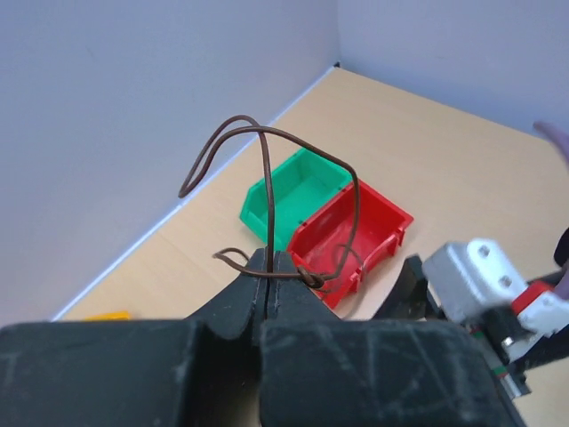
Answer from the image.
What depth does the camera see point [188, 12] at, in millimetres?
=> 532 mm
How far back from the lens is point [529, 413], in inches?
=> 17 in
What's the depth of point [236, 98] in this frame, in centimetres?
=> 69 cm
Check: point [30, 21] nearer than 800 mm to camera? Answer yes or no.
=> Yes
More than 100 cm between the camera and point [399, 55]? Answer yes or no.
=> No
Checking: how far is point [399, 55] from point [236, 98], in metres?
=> 0.38 m
